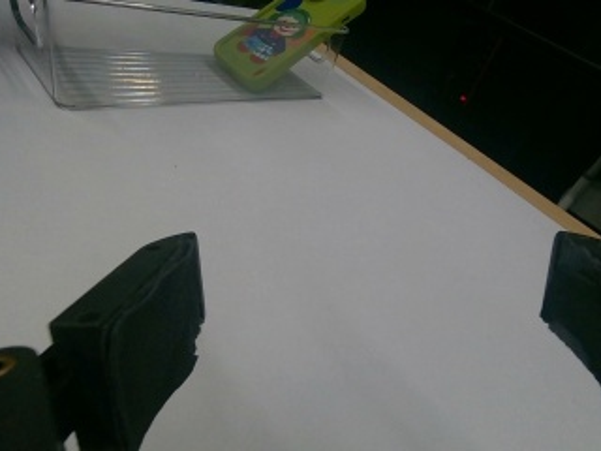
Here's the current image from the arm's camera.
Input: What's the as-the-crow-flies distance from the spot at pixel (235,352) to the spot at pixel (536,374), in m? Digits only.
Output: 0.174
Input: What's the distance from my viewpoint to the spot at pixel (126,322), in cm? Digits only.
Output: 6.4
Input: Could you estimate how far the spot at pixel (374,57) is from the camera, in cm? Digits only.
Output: 165.9
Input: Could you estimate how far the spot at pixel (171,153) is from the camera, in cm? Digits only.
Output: 28.6
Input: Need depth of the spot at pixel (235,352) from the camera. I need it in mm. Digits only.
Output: 186
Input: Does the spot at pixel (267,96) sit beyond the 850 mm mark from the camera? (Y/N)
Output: N
